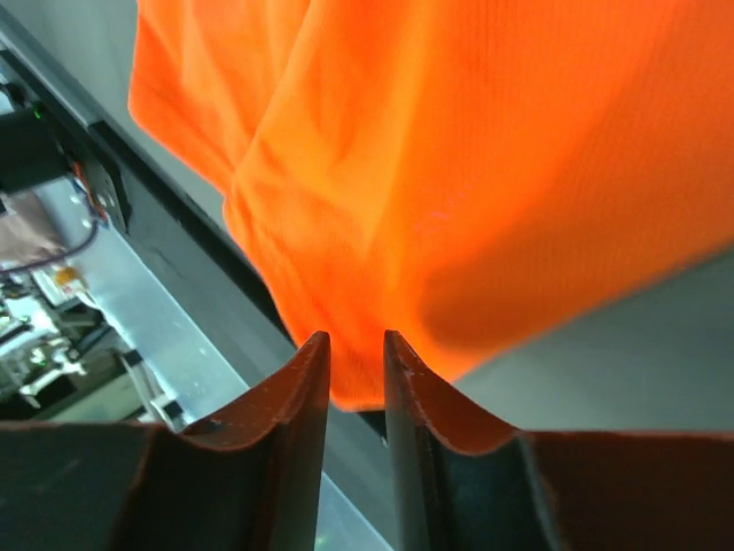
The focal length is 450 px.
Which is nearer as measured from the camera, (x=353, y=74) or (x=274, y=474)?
(x=274, y=474)

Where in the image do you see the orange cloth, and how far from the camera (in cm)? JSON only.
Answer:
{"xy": [459, 149], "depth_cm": 11.8}

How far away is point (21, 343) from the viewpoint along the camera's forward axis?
272.0cm

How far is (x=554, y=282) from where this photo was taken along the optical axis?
119mm

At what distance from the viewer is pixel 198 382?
52.7cm

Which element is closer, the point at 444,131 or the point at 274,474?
the point at 274,474

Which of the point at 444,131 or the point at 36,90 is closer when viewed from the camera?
the point at 444,131

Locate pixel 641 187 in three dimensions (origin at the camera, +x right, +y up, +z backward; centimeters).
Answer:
(5.7, 1.9, -9.2)

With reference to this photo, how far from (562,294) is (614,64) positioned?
2.26 inches

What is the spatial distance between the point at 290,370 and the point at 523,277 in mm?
68

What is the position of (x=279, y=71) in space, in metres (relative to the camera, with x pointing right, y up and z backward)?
(-0.028, 0.067, -0.144)

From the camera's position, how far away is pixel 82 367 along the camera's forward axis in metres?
3.090

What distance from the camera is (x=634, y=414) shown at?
0.127 metres

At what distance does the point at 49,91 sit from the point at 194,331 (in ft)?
0.775

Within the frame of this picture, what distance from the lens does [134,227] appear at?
387 millimetres

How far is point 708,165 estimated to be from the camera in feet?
0.269

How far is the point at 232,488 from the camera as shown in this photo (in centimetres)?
4.8
